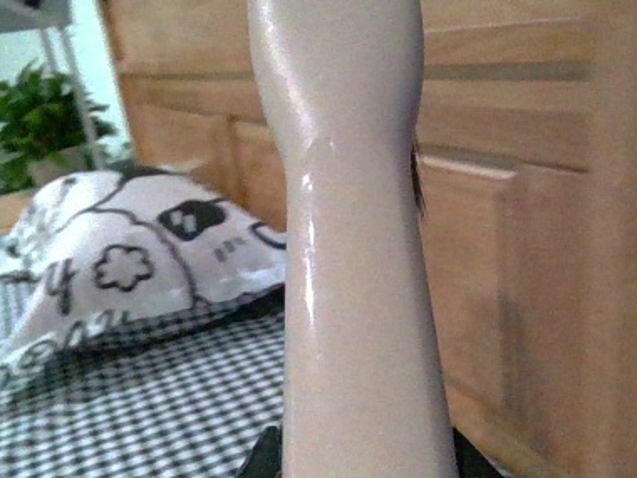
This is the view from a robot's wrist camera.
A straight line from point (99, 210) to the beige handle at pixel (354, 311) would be 785 millimetres long.
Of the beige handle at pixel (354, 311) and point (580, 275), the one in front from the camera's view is the beige handle at pixel (354, 311).
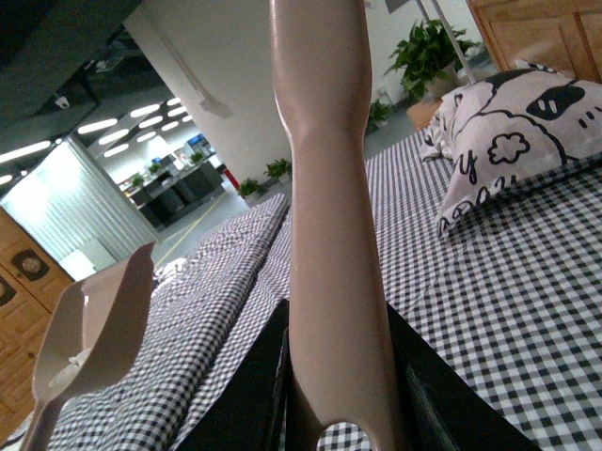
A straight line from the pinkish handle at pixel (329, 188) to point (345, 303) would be 31 millimetres long.
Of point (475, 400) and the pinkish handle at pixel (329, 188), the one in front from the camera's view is point (475, 400).
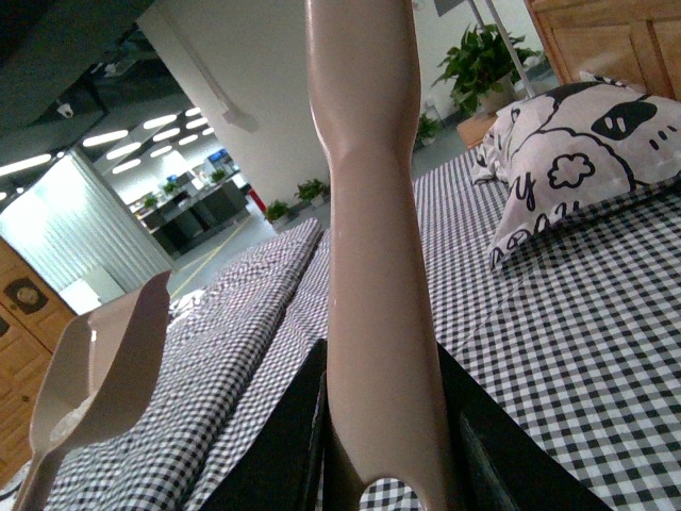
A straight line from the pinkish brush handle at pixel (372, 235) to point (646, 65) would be 955 millimetres long.
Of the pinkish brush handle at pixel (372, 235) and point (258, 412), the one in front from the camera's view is the pinkish brush handle at pixel (372, 235).
